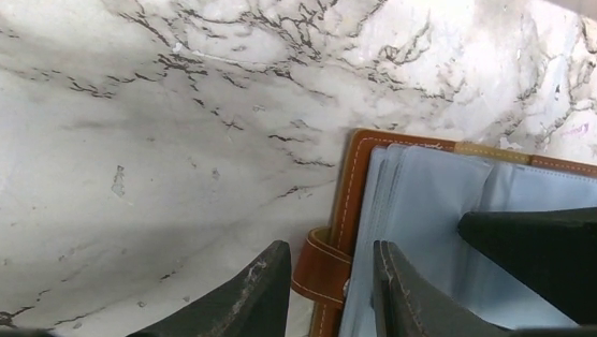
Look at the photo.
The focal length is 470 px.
Q1. Can you tell how far the surface at (557, 265) is from the camera, in inches? Answer in JSON.
A1. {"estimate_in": 6.9}

Q2. In this picture, how far from the camera is the sleeves seen at (423, 196), in inches? Answer in JSON.
A2. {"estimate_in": 7.8}

Q3. Is the camera more than 14 inches away from the surface at (464, 125)? Answer in JSON.
A3. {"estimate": false}

Q4. What's the range from the camera to the surface at (189, 291), in inches? Answer in JSON.
A4. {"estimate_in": 6.6}

Q5. Camera-to-surface at (350, 146) range, in inches? Answer in JSON.
A5. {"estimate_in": 7.2}

Q6. Distance from camera: which is greater, the surface at (215, 321) or the surface at (325, 274)? Answer in JSON.
A6. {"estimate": "surface at (325, 274)"}

Q7. the depth at the surface at (184, 71), in inches? Answer in JSON.
A7. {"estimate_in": 5.9}

Q8. Between the sleeves seen at (423, 196) and the surface at (325, 274), what's the distance, in inches? Answer in JSON.
A8. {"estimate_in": 2.2}

